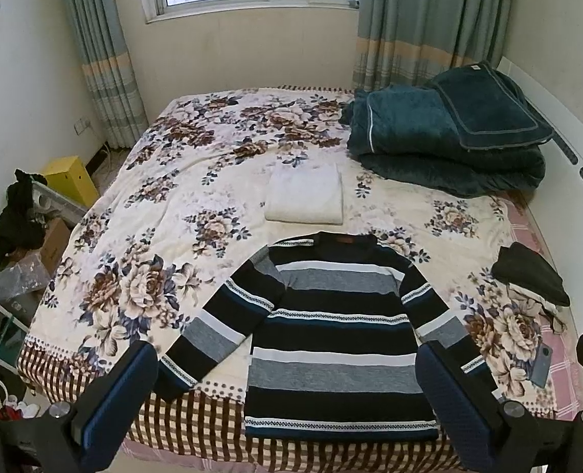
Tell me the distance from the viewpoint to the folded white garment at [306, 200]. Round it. 98cm.
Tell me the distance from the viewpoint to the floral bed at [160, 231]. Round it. 94cm.
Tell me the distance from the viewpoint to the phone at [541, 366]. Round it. 62cm.
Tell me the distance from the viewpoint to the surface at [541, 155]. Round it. 84cm.
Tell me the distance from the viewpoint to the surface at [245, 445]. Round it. 55cm.
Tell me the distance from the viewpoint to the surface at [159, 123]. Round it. 138cm.
